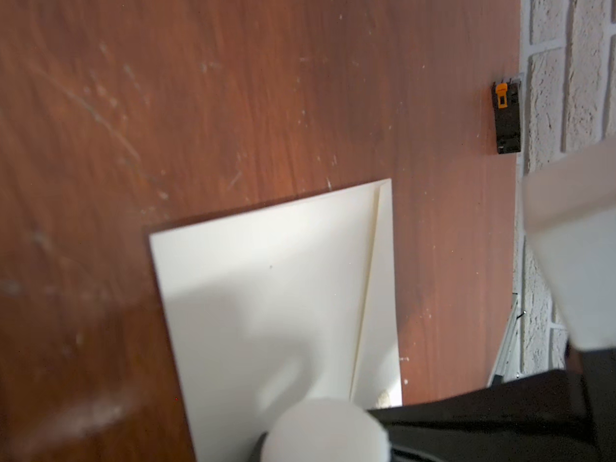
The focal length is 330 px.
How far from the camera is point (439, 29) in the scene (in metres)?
0.203

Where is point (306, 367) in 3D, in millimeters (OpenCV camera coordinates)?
(-1, 42, 107)

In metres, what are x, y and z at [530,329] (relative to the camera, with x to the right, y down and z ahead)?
(0.415, 0.172, 0.590)

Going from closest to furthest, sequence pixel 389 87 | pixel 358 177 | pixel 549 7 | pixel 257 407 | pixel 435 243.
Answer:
pixel 257 407 → pixel 358 177 → pixel 389 87 → pixel 435 243 → pixel 549 7

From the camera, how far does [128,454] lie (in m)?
0.065

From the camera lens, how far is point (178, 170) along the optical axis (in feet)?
0.243

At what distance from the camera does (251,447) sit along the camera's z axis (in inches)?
3.50

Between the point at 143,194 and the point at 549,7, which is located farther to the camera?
the point at 549,7

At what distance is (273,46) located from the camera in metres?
0.096

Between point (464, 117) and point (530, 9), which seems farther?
point (530, 9)

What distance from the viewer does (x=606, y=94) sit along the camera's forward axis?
1.505ft

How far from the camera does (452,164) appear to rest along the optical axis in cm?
23.3

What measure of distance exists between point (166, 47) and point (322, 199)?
5.9 cm

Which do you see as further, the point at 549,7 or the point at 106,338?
the point at 549,7

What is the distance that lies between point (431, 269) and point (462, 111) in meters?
0.122

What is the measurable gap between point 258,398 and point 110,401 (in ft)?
0.129

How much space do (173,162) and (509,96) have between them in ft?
1.179

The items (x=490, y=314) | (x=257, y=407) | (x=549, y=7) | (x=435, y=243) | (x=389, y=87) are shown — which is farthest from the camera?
(x=549, y=7)

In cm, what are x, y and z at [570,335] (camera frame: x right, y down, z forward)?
(5.0, 1.9, 6.0)

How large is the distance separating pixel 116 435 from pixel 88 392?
0.035ft

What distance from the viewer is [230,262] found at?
8.4 cm

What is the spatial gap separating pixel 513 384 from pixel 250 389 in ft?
0.290

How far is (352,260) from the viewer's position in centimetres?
12.9
